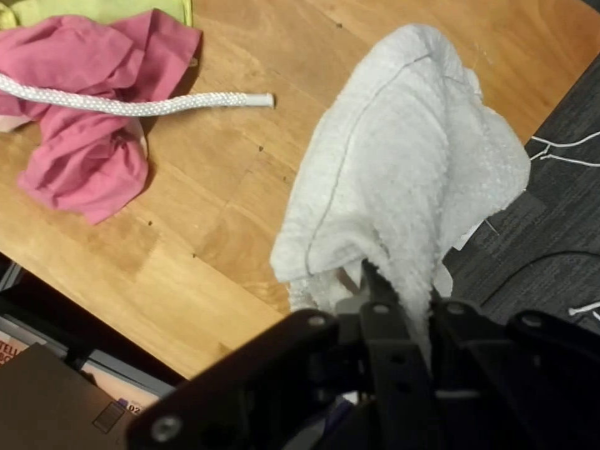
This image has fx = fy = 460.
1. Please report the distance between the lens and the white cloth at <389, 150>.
0.162 m
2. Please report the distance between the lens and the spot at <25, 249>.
0.591 m
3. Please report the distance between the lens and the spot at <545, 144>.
1.396 m
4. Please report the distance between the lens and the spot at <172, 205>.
0.548 m
